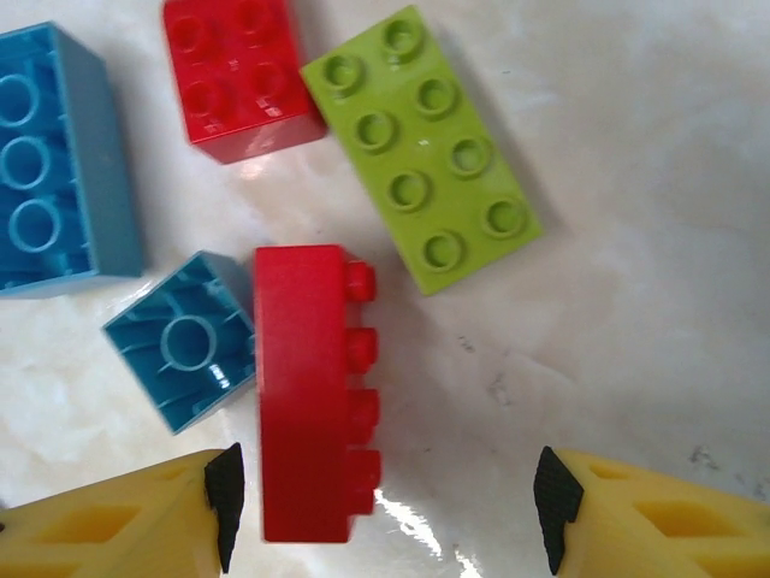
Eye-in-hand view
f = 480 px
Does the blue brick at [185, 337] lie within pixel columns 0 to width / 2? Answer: Yes.
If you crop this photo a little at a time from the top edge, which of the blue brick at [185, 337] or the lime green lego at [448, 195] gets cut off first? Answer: The lime green lego.
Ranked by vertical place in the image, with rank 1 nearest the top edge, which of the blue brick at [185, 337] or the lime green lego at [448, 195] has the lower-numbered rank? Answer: The lime green lego.
